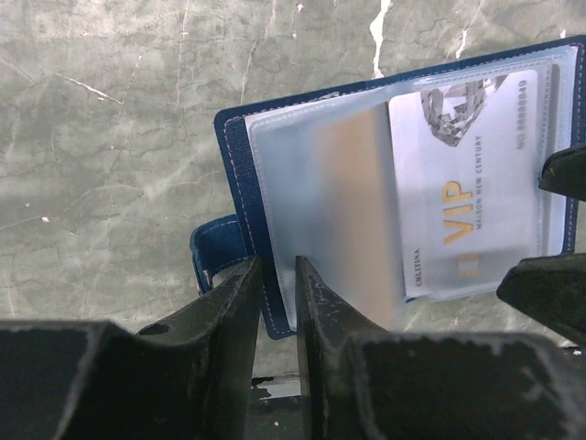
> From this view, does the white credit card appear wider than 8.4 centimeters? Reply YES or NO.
NO.
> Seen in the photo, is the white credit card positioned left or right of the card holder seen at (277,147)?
right
